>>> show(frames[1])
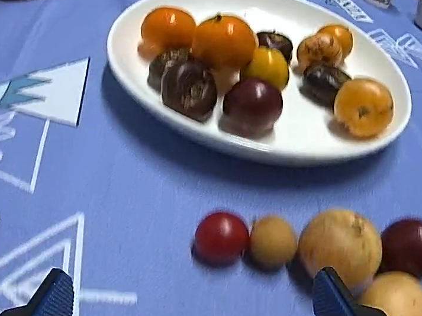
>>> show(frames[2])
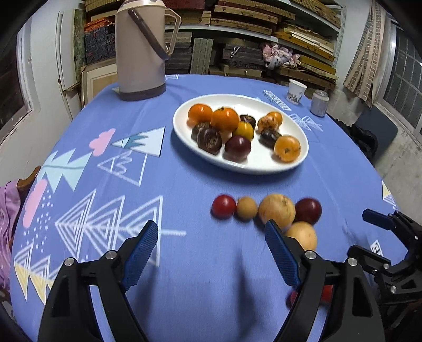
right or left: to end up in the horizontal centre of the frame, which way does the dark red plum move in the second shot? left
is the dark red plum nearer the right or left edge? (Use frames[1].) right
